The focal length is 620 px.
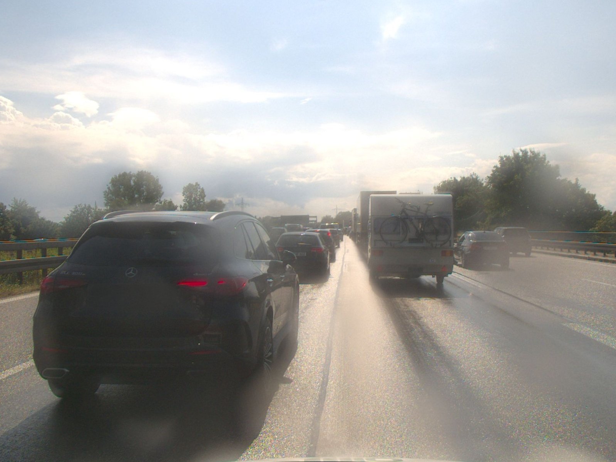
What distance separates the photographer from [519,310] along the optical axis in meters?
11.6

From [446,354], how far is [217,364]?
3832 mm

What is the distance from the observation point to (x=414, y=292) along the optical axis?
1553 centimetres

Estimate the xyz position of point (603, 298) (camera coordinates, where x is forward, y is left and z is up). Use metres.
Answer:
(13.35, -6.41, -1.41)

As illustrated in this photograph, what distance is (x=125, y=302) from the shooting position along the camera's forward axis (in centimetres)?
474

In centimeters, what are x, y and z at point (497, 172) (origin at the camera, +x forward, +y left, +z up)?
(6337, -1948, 576)

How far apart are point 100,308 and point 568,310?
31.1 feet

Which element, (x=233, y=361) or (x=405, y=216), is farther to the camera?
(x=405, y=216)

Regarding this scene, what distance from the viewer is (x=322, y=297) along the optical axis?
13737 mm

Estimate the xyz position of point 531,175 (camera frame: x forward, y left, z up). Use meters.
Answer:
(59.28, -21.42, 5.08)

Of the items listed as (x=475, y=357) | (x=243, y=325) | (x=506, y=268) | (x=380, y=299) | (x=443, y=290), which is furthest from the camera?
(x=506, y=268)

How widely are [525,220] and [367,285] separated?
52659 mm

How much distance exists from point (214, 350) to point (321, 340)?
13.6ft

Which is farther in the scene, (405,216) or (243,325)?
(405,216)

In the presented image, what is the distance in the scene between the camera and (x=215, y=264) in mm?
4782

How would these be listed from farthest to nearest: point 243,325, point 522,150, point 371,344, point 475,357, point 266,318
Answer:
point 522,150 > point 371,344 > point 475,357 > point 266,318 > point 243,325

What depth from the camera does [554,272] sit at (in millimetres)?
21116

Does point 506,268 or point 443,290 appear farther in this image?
point 506,268

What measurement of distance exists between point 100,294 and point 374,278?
1177cm

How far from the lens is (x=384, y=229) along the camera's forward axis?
1597cm

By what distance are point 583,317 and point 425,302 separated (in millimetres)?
3163

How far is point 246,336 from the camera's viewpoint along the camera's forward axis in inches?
187

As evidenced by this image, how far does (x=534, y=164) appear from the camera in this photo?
60143mm
